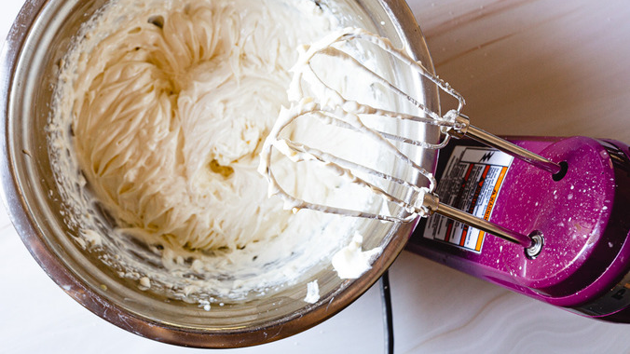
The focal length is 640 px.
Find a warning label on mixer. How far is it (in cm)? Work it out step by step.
Pixel: (468, 194)
Edge pixels: (448, 242), (486, 148)
Apparent span = √((486 - 448)² + (242 - 148)²) = 101 px
Real span ≈ 6.0 cm
Distance = focal length · real span / apparent span = 640 · 6.0 / 101 = 38.0 cm
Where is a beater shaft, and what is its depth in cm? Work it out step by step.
Pixel: (502, 145)
Edge pixels: (456, 120), (560, 170)
Apparent span = √((560 - 456)² + (170 - 120)²) = 115 px
Real span ≈ 5.9 cm
Distance = focal length · real span / apparent span = 640 · 5.9 / 115 = 32.8 cm
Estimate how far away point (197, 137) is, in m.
0.458
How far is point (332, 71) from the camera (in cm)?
43.8
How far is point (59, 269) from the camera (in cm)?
35.2
